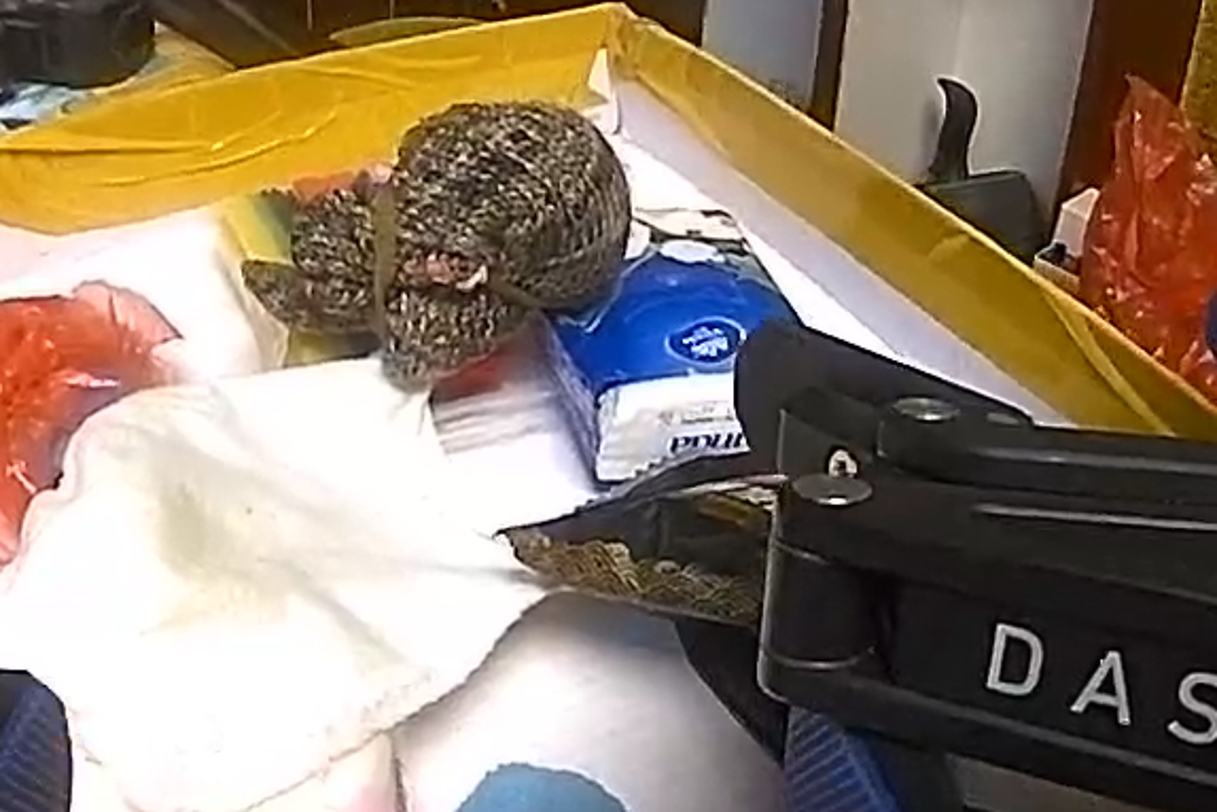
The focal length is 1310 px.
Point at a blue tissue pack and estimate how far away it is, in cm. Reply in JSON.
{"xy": [675, 363], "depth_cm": 25.4}
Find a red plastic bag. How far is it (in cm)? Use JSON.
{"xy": [26, 376], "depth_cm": 25.4}
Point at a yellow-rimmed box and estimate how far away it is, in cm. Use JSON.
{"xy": [278, 140], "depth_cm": 35.9}
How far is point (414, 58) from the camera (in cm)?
36.4
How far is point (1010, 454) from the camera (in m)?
0.116
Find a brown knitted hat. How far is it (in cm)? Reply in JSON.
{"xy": [469, 225], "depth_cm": 24.6}
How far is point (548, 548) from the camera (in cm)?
20.9
